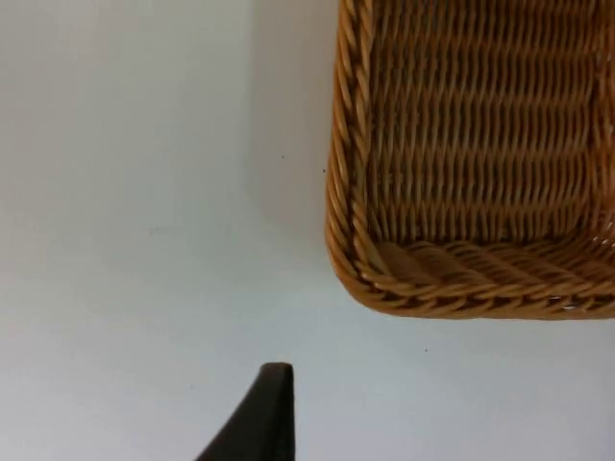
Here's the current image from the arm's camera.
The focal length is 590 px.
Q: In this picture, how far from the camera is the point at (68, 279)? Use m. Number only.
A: 0.272
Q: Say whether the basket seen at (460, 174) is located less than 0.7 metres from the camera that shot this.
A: yes
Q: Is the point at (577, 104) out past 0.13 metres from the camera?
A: yes
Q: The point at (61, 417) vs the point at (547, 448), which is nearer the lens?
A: point at (61, 417)
